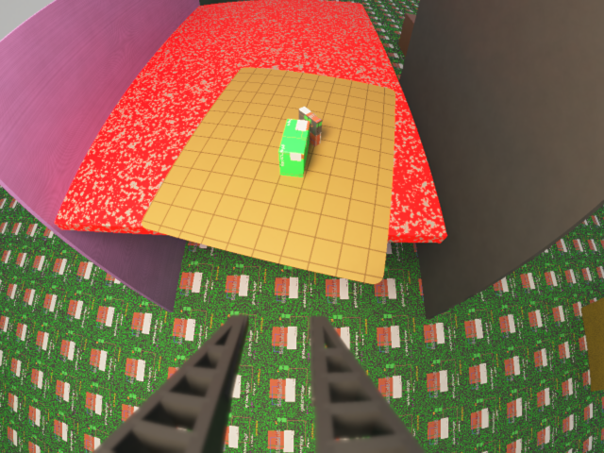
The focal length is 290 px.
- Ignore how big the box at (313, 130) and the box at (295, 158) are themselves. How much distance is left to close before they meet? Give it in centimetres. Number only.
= 0.6
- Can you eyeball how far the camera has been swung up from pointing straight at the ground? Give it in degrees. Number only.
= 29
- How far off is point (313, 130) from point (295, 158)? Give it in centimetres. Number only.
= 8.6
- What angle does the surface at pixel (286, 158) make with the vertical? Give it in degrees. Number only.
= 0
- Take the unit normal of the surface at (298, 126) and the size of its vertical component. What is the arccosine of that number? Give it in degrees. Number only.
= 0
